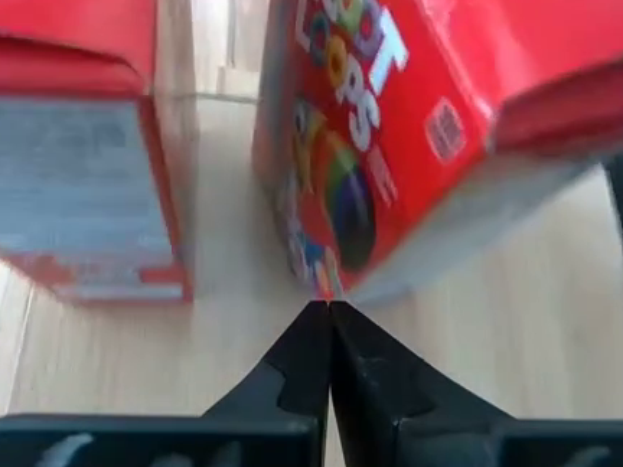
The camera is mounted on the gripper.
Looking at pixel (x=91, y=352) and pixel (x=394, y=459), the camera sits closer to pixel (x=394, y=459).
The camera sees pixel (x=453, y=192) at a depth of 73 mm.
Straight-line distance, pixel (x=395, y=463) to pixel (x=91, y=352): 168 mm.
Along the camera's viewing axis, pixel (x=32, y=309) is 194 mm out.
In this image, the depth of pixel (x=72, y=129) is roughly 60 mm.
